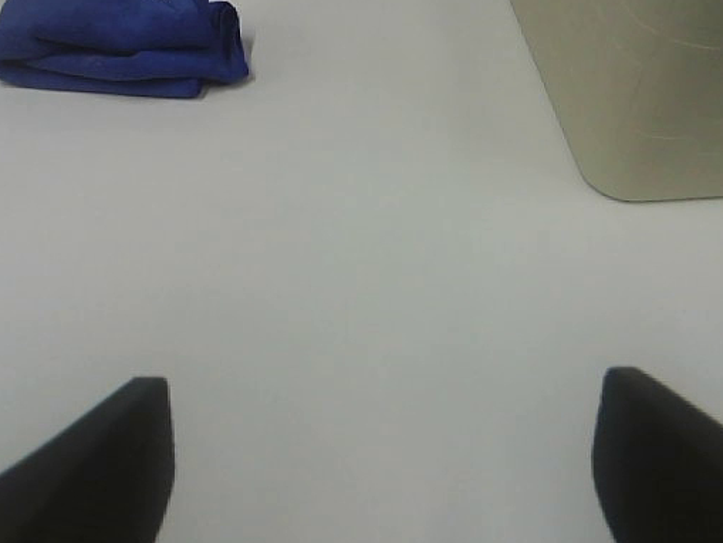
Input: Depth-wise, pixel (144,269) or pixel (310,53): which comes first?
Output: The nearer one is pixel (144,269).
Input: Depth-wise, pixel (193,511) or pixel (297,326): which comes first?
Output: The nearer one is pixel (193,511).
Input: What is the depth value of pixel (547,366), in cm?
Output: I'd say 38.6 cm.
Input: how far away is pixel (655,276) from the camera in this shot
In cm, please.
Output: It's roughly 42.0 cm from the lens.
